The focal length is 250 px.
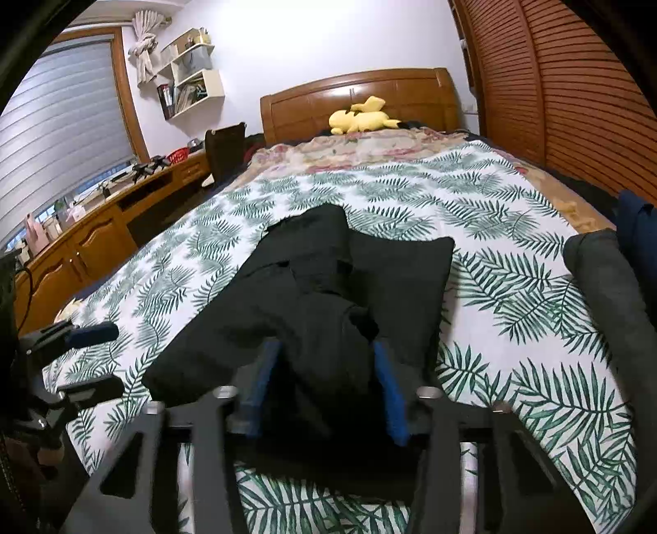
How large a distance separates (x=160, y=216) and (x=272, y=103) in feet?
3.886

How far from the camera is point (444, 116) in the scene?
1.381 m

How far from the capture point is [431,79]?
49.82 inches

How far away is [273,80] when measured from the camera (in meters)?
1.505

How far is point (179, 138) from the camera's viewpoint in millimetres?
1774

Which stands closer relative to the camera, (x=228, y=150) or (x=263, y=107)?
(x=228, y=150)

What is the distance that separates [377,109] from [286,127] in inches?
27.15

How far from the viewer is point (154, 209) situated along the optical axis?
1.281 metres

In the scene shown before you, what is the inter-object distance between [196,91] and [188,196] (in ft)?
3.076

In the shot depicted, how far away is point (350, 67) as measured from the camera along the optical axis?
53.88 inches

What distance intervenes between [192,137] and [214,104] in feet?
1.349

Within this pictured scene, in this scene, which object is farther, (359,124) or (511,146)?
(359,124)

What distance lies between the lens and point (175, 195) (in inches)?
56.84

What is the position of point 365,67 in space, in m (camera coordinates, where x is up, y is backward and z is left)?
(1.537, -1.350, -0.285)

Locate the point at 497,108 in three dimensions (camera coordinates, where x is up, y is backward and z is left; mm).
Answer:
(929, -901, -930)

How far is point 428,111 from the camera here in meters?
1.387

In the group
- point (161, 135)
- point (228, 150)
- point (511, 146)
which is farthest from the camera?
point (161, 135)

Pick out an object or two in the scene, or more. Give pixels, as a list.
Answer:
- wall shelf (193,78)
